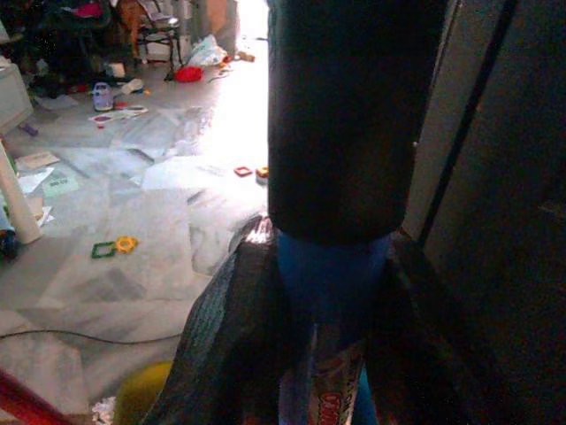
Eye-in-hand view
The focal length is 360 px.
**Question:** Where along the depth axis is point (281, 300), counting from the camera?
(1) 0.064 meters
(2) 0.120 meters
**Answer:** 1

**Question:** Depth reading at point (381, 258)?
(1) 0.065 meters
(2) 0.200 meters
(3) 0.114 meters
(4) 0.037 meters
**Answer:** 1

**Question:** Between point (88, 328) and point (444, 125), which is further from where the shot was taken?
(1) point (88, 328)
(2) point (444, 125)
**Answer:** 1

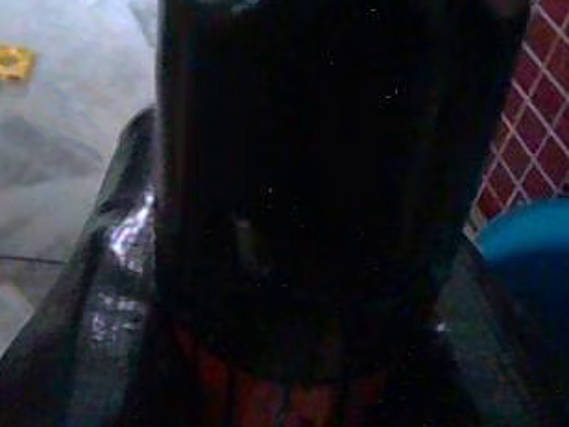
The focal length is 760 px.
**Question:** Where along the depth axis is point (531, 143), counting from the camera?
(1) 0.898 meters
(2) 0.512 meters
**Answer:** 1

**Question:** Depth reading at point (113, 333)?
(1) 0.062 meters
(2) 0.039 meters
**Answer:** 1

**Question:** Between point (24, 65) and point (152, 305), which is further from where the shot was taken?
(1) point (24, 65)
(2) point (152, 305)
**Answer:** 1

